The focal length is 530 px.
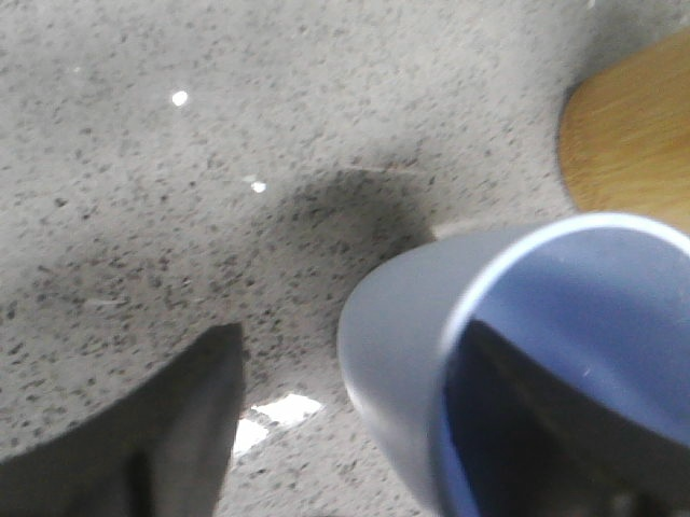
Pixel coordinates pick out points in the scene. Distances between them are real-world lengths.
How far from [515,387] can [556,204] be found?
0.533 feet

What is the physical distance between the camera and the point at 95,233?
17.3cm

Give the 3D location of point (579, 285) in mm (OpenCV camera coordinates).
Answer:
(65, 14, 149)

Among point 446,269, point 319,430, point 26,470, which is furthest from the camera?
point 319,430

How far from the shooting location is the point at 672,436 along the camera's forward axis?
0.421 feet

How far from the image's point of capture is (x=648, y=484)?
6.2 cm

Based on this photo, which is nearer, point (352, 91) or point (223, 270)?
point (223, 270)

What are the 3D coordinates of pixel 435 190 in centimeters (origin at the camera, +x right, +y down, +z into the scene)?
(3.6, -1.8, 21.3)

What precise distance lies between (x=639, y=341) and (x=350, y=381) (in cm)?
8.4

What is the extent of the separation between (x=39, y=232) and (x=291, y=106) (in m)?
0.09

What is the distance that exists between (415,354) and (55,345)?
12.1 centimetres

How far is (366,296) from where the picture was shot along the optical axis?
0.16 metres

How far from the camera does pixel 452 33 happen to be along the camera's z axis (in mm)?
222

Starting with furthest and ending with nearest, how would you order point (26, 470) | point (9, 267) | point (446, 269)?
point (9, 267)
point (446, 269)
point (26, 470)

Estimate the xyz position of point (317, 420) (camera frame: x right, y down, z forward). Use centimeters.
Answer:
(-1.0, 6.7, 19.0)

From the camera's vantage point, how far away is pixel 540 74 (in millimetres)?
235

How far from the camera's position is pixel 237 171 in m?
0.19

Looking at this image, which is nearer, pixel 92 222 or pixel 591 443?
pixel 591 443

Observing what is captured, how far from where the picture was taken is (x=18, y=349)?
163 millimetres

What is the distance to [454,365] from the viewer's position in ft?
0.37

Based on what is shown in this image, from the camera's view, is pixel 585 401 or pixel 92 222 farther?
pixel 92 222

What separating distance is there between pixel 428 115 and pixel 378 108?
0.02 m

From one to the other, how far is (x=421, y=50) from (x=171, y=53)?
0.10 m
